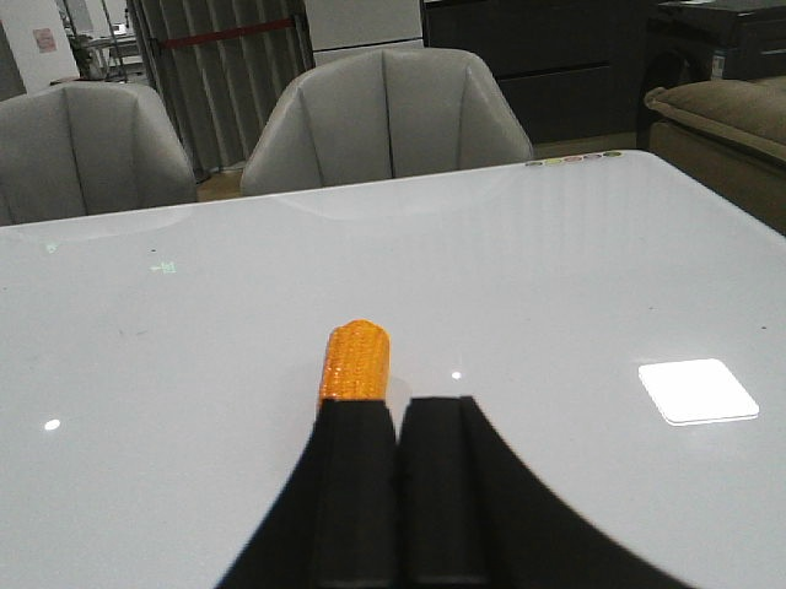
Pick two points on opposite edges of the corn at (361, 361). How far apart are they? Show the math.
Actual size ≈ 4.4 cm
Opposite edges: (324, 361), (388, 361)
Size in pixels = 388 − 324 = 64 px
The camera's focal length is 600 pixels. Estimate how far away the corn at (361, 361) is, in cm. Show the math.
Depth = focal length × actual size / size in pixels = 600 × 4.4 / 64 = 41.2 cm
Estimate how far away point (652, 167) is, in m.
0.802
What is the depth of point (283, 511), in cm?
8.7
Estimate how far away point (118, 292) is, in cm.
65.0
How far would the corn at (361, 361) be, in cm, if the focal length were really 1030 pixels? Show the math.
Depth = focal length × actual size / size in pixels = 1030 × 4.4 / 64 = 70.8 cm
